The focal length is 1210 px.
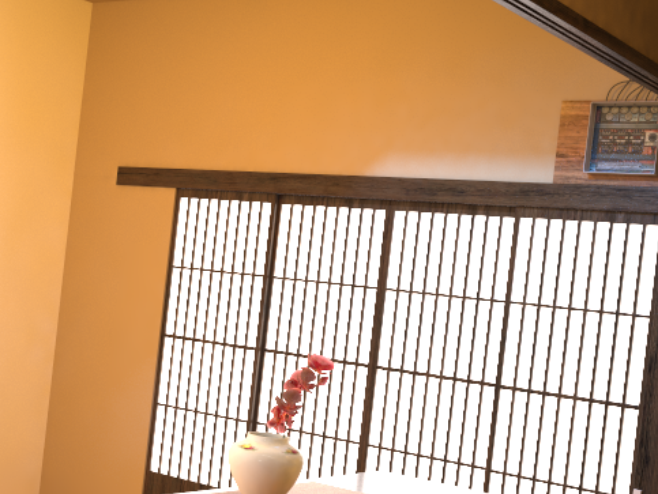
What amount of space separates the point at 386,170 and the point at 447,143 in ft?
1.11

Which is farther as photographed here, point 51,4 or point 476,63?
point 51,4

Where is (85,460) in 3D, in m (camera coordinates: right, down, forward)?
(-1.39, 1.22, 6.77)

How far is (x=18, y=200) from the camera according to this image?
262 inches

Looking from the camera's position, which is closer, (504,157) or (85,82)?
(504,157)

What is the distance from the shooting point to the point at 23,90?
6.65m

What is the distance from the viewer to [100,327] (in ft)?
22.3

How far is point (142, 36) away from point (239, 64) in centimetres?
74

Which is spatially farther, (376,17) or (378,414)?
(378,414)

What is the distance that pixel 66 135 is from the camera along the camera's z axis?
22.8ft

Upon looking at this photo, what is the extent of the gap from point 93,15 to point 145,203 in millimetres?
1220

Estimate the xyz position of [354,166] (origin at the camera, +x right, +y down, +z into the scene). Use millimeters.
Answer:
(122, -392, 5978)

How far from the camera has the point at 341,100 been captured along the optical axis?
6058 mm

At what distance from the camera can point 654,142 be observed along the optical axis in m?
5.19

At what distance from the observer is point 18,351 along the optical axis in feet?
22.1

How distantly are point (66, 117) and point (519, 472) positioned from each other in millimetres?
3318

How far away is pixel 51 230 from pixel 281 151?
1565 millimetres

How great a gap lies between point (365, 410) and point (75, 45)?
279 cm

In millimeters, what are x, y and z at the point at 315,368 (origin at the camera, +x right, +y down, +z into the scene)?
(-36, 314, 3125)

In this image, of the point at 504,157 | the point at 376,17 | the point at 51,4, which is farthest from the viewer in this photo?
the point at 51,4

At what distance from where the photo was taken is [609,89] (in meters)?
5.33

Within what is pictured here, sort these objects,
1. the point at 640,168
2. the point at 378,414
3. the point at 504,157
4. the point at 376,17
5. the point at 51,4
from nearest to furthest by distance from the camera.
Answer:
the point at 640,168 → the point at 504,157 → the point at 376,17 → the point at 51,4 → the point at 378,414

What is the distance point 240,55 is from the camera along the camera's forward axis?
21.1 ft
